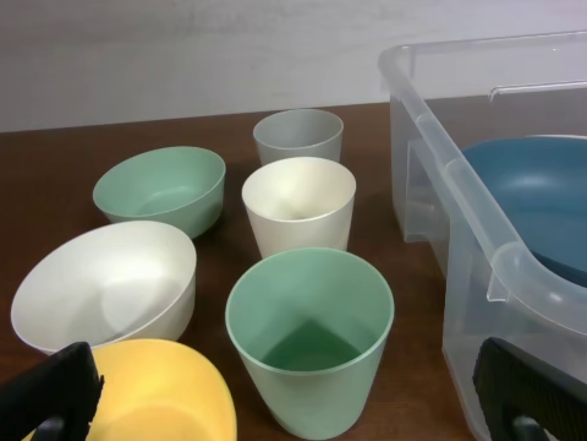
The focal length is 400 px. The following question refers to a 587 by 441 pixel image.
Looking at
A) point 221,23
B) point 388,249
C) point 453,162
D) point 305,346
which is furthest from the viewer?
point 221,23

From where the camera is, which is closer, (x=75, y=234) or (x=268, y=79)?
(x=75, y=234)

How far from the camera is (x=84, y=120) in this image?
2.000 feet

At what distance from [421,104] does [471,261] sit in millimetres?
90

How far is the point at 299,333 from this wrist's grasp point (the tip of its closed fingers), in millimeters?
154

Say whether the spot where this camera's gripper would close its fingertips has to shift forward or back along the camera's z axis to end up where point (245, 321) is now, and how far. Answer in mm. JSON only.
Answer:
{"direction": "forward", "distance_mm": 111}

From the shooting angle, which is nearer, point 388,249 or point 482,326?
point 482,326

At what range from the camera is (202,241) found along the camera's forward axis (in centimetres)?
36.1

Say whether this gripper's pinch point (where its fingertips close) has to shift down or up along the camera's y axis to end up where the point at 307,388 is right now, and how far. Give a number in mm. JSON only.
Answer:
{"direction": "down", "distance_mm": 38}

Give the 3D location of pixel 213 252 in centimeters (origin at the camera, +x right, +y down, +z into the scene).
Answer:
(-7.0, 2.8, 34.7)

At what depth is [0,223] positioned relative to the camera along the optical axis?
0.415 metres

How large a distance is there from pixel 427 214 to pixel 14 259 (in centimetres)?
37.3

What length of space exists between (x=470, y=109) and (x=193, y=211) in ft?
0.816

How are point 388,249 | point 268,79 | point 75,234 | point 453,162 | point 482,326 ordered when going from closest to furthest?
point 453,162
point 482,326
point 388,249
point 75,234
point 268,79

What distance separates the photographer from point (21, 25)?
0.531 meters

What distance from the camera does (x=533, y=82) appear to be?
31.9cm

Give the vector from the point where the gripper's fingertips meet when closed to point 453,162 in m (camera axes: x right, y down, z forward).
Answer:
(0.072, -0.059, 0.080)

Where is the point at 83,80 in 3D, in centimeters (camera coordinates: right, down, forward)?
(-30.5, -20.4, 57.2)

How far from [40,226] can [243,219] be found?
213 millimetres

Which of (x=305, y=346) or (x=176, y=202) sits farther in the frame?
(x=176, y=202)

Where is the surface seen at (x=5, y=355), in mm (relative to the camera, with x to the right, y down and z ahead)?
(-205, 96, 278)

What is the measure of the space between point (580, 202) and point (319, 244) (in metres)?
0.236

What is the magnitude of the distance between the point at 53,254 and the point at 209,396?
0.164m

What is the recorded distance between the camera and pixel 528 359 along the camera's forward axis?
79 millimetres

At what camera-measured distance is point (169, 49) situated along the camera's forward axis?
0.546 meters

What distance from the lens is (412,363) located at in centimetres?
24.6

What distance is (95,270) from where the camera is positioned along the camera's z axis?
309 millimetres
